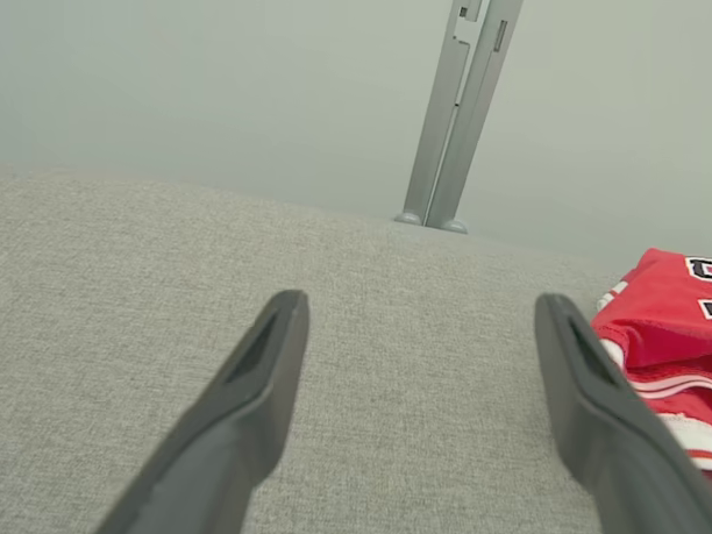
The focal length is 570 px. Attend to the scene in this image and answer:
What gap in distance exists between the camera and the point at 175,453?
0.071 m

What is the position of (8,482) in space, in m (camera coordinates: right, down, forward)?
(-0.122, 0.076, 0.205)

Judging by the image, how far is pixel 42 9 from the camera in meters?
0.668

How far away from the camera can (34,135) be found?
2.437 feet

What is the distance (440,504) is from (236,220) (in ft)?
0.816

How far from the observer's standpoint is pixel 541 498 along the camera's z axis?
230 mm

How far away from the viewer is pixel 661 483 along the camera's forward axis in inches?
2.53

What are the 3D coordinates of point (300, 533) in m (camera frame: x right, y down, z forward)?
(-0.020, 0.096, 0.204)

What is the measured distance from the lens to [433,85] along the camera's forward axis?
68.7 cm

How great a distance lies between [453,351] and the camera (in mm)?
302

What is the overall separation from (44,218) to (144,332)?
0.444 feet

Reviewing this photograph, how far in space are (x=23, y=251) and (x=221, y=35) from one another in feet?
1.427

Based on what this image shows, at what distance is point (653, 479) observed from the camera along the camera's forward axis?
0.065 meters

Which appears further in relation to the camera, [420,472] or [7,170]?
[7,170]

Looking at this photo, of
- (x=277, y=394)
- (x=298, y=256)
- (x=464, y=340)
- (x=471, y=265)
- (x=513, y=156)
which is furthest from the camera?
(x=513, y=156)

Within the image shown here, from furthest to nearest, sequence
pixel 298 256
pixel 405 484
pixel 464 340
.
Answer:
pixel 298 256
pixel 464 340
pixel 405 484

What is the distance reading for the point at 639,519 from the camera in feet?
0.206

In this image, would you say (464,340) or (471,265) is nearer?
(464,340)

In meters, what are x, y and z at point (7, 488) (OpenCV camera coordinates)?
(-0.121, 0.077, 0.203)

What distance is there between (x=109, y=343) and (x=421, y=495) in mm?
156

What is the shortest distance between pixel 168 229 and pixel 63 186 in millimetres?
96

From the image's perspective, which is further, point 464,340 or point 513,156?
point 513,156

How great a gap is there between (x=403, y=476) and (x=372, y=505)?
0.019 m
